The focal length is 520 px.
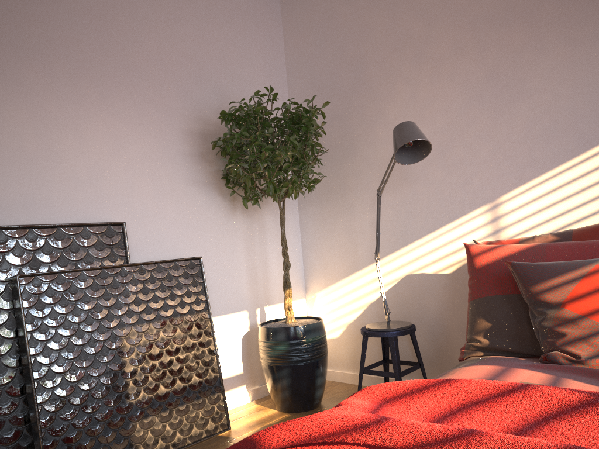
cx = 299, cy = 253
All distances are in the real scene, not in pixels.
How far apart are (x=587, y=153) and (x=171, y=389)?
248 centimetres

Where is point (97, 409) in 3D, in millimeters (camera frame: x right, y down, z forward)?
(-967, 751, 2485)

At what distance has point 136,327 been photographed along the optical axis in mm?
2701

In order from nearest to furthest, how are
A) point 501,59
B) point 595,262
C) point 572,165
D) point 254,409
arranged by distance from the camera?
point 595,262, point 572,165, point 501,59, point 254,409

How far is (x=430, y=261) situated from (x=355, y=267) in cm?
58

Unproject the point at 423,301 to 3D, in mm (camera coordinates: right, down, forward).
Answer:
(788, 308, 3299)

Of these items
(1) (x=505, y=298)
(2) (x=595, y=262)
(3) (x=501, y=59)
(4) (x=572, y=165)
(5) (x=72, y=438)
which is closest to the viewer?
(2) (x=595, y=262)

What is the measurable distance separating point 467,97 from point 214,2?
179 centimetres

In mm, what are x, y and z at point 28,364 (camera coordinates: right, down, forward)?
(-1203, 495, 2298)

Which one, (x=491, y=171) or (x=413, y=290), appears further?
(x=413, y=290)

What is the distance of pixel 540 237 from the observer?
2.57 metres

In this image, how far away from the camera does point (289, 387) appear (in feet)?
10.3

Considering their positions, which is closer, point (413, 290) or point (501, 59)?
point (501, 59)

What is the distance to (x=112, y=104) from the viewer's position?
289 centimetres

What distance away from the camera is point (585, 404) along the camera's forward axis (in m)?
1.18

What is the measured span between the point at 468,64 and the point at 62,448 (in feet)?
9.56

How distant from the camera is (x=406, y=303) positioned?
3.39 m

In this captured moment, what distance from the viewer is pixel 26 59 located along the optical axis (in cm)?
256

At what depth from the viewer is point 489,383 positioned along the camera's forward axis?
137 centimetres

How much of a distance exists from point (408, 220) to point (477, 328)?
1.19 meters

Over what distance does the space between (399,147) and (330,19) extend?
159 cm

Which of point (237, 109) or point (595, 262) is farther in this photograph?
point (237, 109)

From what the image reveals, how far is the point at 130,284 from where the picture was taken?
2723mm
